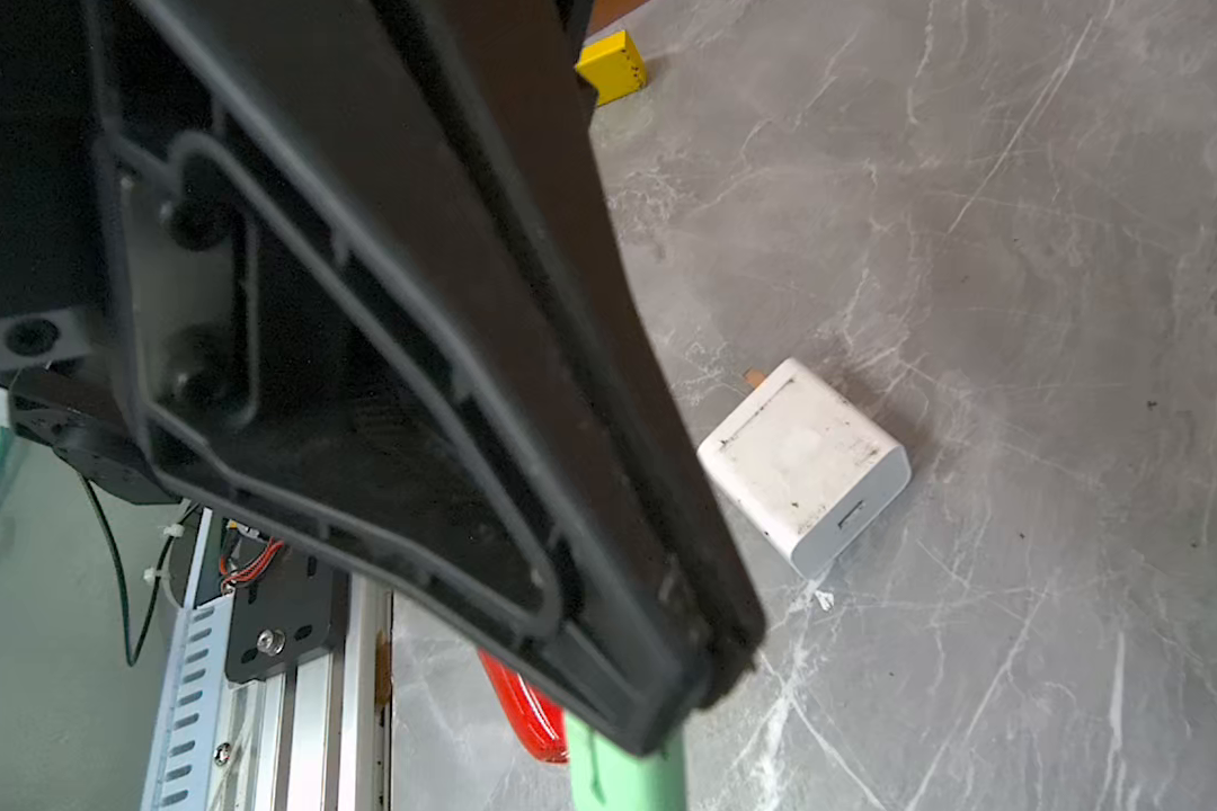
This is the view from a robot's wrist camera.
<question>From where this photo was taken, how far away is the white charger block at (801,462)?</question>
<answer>Depth: 269 mm.</answer>
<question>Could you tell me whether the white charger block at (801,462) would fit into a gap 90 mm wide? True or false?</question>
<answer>true</answer>
